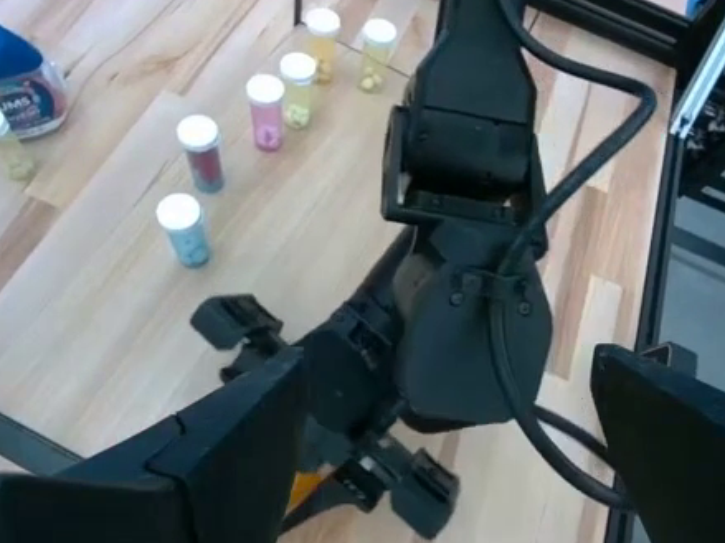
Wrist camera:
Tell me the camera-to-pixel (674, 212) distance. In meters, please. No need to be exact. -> ~0.54 meters.
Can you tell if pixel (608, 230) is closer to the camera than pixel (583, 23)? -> Yes.
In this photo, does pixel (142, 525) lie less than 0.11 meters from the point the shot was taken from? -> Yes.
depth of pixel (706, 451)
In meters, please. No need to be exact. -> ~0.07 meters.
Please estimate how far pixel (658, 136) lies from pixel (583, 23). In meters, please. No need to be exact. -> ~0.17 meters.
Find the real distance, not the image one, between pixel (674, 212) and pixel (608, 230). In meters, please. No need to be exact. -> ~0.09 meters.
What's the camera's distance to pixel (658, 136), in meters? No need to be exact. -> ~0.58 meters.
